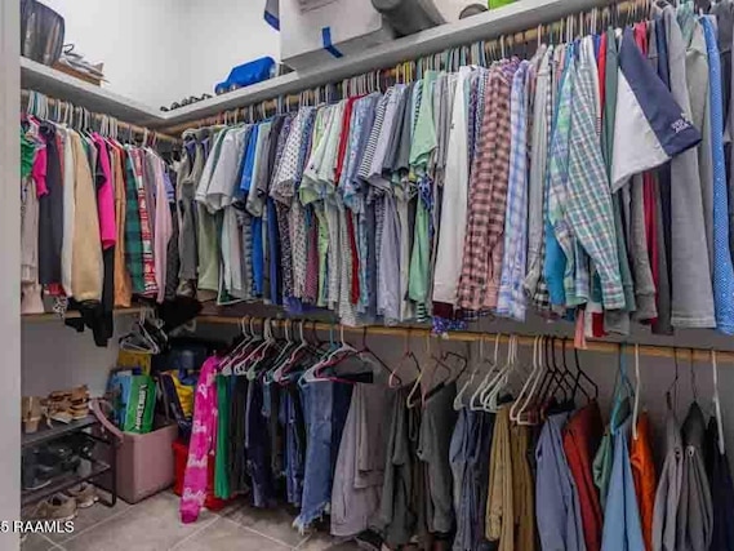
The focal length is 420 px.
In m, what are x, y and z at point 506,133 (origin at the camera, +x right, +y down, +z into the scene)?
(0.37, -0.37, 1.10)

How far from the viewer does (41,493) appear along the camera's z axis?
1.63 m

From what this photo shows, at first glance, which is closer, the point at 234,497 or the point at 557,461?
the point at 557,461

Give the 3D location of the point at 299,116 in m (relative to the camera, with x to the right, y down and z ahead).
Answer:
(-0.24, -0.57, 1.52)

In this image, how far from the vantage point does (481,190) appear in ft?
3.57

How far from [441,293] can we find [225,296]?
971 millimetres

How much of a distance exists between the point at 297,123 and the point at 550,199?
935 millimetres

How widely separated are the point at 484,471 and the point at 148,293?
4.75ft

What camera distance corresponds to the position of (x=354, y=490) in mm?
1570

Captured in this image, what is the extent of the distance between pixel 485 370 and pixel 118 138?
2009mm

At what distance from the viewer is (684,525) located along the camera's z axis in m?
1.03

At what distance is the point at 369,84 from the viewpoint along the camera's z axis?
158 centimetres

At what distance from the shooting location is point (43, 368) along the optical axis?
6.80 feet

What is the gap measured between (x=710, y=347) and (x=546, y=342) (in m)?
0.49

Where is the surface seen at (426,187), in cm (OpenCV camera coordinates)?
(17, -25, 121)

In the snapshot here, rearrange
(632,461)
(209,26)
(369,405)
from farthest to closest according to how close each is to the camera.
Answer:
(209,26) → (369,405) → (632,461)

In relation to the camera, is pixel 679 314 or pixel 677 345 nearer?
pixel 679 314

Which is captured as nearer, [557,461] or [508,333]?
[557,461]

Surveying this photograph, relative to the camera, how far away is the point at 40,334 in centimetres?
206

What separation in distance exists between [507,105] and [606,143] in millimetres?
275

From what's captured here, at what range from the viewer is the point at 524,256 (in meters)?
1.06

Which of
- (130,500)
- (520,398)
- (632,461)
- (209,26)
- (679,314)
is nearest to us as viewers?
(679,314)

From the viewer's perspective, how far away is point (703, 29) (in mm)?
953
